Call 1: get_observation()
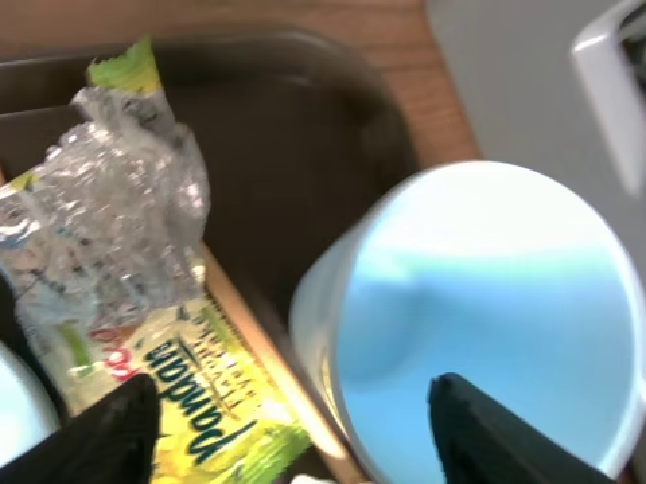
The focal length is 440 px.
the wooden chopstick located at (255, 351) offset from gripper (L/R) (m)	0.014 left
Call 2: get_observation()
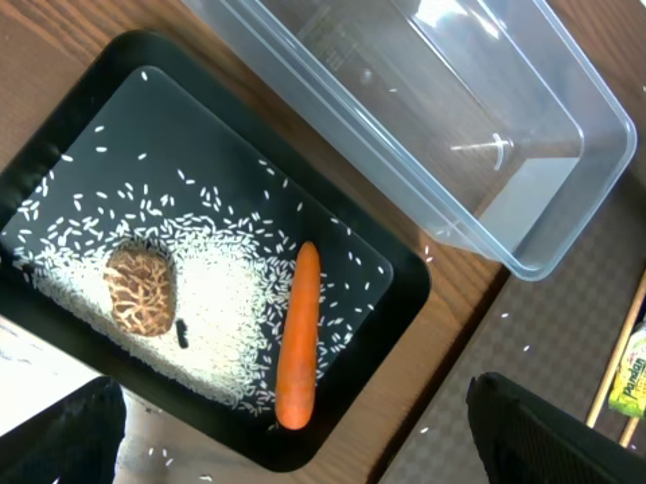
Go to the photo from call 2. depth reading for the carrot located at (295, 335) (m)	0.319
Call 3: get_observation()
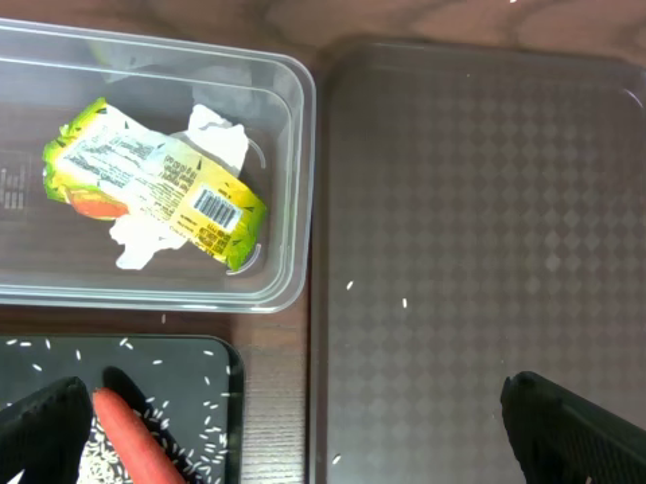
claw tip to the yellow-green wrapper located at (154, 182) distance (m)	0.201
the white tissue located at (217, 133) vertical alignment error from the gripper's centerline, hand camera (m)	0.010 up
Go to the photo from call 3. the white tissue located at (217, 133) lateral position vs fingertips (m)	0.052 left
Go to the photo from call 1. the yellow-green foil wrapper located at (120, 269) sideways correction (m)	0.055 left
